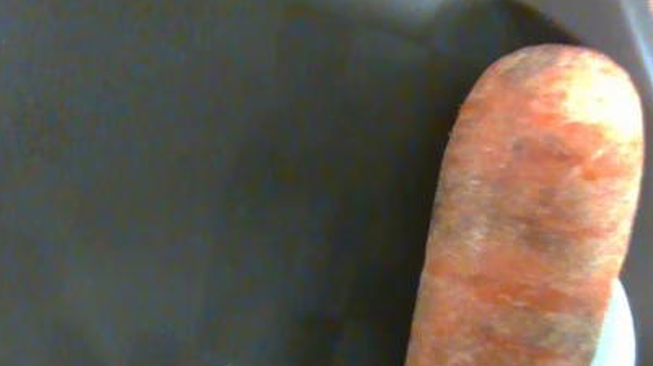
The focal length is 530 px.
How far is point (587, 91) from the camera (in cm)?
6.6
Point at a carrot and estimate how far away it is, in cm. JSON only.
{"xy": [543, 163], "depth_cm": 6.6}
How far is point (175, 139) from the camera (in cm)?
8.9
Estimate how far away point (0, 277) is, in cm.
9.2
